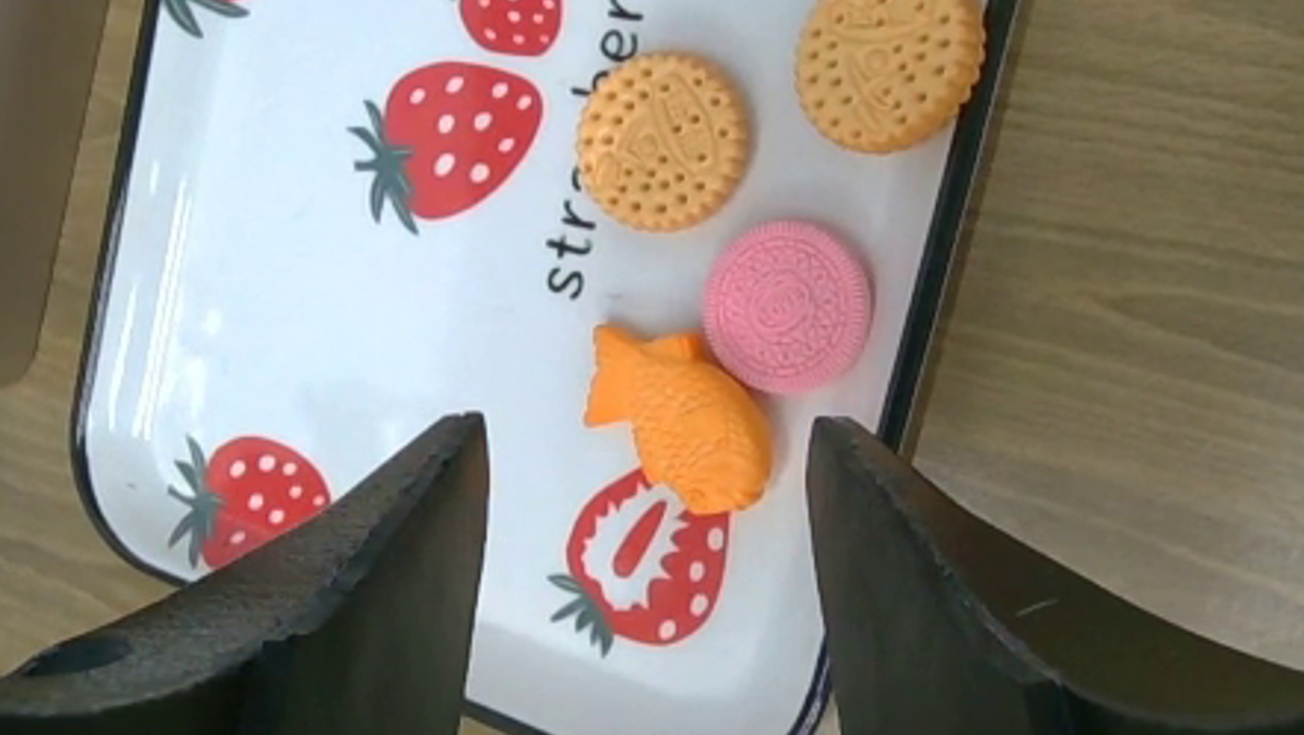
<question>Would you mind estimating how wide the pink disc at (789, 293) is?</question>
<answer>The width across the pink disc at (789, 293) works out to 4.3 centimeters.</answer>
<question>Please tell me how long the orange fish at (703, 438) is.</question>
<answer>In the real world, the longest dimension of the orange fish at (703, 438) is about 6.2 centimeters.</answer>
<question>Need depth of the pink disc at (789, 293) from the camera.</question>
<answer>The distance from the camera to the pink disc at (789, 293) is 29.3 centimeters.</answer>
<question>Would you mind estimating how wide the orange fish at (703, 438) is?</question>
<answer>The orange fish at (703, 438) is roughly 3.1 centimeters across.</answer>
